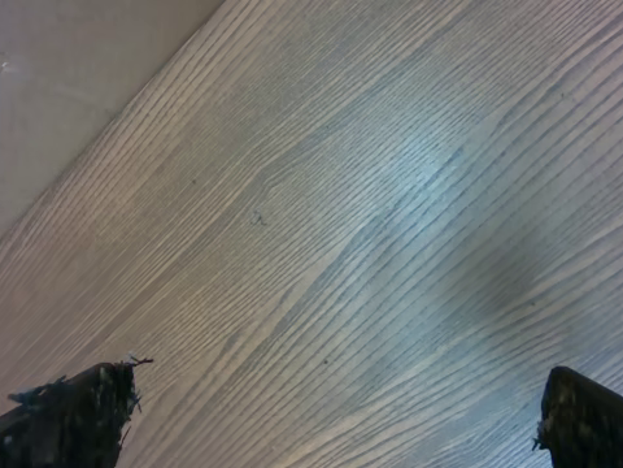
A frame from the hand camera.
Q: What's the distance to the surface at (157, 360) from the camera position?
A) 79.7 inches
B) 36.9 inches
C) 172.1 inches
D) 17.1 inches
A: D)
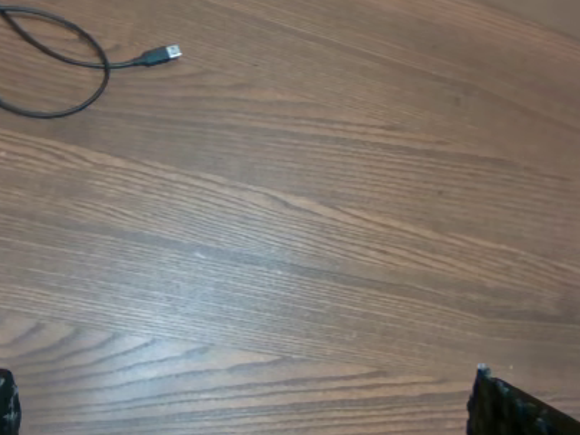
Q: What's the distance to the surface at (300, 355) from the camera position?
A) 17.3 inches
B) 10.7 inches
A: A)
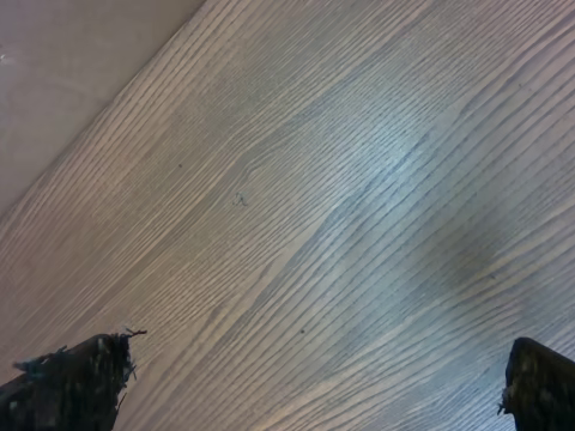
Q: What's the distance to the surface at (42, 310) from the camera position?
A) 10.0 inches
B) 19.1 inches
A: B)
